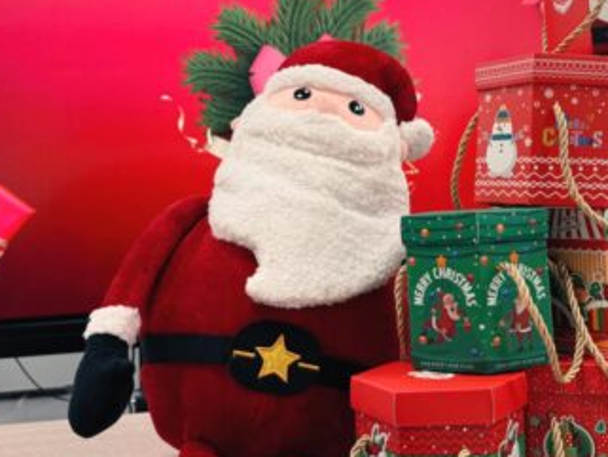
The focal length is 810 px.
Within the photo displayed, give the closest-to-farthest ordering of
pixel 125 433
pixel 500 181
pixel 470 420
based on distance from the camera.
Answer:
pixel 470 420 → pixel 500 181 → pixel 125 433

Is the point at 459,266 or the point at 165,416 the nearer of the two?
the point at 459,266

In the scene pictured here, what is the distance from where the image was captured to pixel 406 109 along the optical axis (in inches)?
36.8

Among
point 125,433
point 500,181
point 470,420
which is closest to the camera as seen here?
point 470,420

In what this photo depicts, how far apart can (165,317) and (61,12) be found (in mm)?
617

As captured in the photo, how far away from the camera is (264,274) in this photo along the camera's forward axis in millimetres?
789

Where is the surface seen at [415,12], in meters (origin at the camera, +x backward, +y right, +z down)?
(-1.27, 0.18, -0.35)

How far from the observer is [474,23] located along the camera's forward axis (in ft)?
4.22

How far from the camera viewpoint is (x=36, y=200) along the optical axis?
1227 millimetres

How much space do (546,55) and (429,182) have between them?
543mm

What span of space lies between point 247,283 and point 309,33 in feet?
1.85

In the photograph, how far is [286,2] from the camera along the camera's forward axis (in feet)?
4.08

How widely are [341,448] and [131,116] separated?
0.65 meters

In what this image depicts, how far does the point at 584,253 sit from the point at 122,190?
2.46 ft

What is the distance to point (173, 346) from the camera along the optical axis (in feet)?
2.69

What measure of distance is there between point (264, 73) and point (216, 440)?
59 cm

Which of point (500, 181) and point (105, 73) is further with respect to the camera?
point (105, 73)

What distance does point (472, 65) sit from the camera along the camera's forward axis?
1.29 meters

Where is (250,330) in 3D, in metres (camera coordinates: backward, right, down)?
(-0.79, -0.05, 0.10)

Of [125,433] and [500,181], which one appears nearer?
[500,181]

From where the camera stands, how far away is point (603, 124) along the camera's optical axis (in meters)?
0.77

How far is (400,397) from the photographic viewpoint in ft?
2.02

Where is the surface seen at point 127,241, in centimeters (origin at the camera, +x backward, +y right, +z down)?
(-126, -27, 2)
